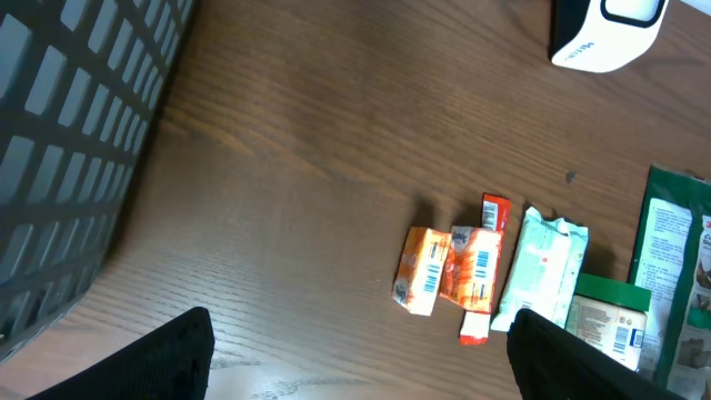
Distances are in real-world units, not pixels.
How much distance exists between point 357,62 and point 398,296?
231 mm

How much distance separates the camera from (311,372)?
13.44 inches

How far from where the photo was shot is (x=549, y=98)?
0.407m

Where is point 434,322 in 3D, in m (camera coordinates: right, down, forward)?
(0.079, 0.125, 0.370)

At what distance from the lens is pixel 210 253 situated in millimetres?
325

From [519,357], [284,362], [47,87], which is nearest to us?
[519,357]

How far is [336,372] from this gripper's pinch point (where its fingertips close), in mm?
284

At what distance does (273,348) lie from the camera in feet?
1.097

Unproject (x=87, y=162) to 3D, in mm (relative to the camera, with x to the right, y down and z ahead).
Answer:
(-146, -20, 193)

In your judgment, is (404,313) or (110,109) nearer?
(110,109)

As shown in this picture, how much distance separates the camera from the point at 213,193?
0.326 meters

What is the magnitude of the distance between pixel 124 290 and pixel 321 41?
28.9cm

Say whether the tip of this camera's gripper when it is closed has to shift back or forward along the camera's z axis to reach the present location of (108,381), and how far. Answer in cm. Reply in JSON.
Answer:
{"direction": "back", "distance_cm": 3.7}

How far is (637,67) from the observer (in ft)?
1.429

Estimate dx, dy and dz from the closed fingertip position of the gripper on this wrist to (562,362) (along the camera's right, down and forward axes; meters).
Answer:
(0.042, -0.001, -0.024)

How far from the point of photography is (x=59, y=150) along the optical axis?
16.1cm

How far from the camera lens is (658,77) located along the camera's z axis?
44.2 cm

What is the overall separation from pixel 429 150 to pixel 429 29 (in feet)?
0.420

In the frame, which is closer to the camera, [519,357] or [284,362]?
[519,357]

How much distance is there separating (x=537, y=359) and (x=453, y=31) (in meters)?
0.376

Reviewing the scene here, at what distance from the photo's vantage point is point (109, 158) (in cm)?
22.1

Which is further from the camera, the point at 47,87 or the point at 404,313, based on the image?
the point at 404,313

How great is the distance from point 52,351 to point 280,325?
0.185 m

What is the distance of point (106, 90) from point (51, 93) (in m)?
0.047

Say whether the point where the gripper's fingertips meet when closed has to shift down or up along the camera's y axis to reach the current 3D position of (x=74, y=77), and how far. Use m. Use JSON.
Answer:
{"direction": "up", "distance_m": 0.087}

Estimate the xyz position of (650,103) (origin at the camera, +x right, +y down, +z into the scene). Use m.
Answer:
(0.359, -0.119, 0.438)

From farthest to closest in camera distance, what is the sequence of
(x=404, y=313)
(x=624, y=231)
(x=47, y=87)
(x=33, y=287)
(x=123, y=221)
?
(x=624, y=231) > (x=404, y=313) > (x=123, y=221) > (x=33, y=287) > (x=47, y=87)
